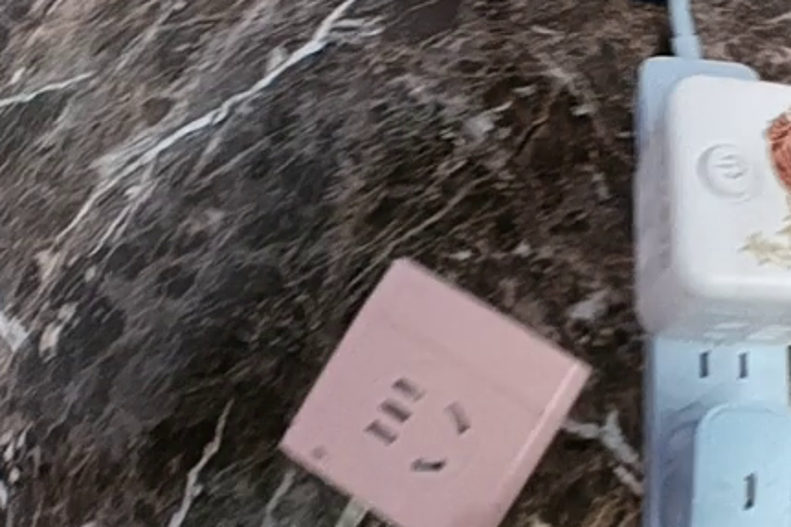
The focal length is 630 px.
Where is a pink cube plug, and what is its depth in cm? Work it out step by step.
Position in the image: (434, 412)
Edge pixels: (372, 511), (494, 310)
Apparent span = √((494 − 372)² + (511 − 310)²) = 235 px
Actual span ≈ 5.9 cm
Distance from the camera = focal length × actual span ÷ apparent span = 630 × 5.9 ÷ 235 = 15.8 cm
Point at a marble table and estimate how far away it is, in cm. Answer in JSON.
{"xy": [134, 191], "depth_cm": 23.5}
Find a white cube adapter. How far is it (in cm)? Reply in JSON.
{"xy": [758, 212], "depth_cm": 12.8}
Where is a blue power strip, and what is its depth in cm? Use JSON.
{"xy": [722, 504], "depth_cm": 13.7}
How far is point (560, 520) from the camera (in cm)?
20.7
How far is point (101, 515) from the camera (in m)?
0.218
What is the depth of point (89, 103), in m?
0.245
